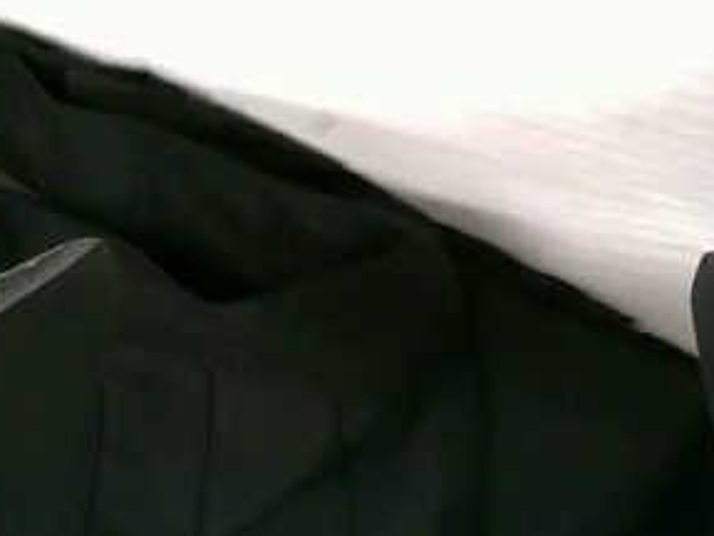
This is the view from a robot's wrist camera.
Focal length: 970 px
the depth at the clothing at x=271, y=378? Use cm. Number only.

22.8

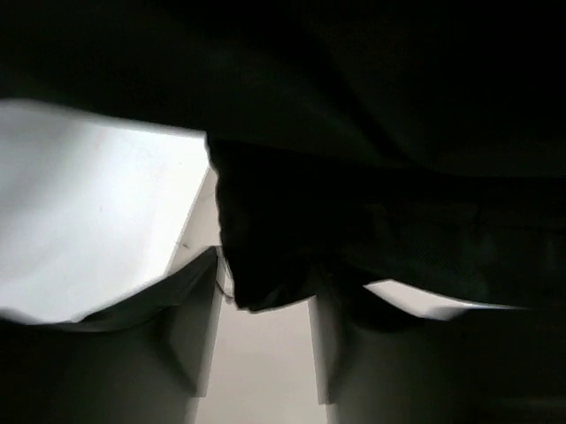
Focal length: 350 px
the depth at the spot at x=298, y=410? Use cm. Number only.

61.3

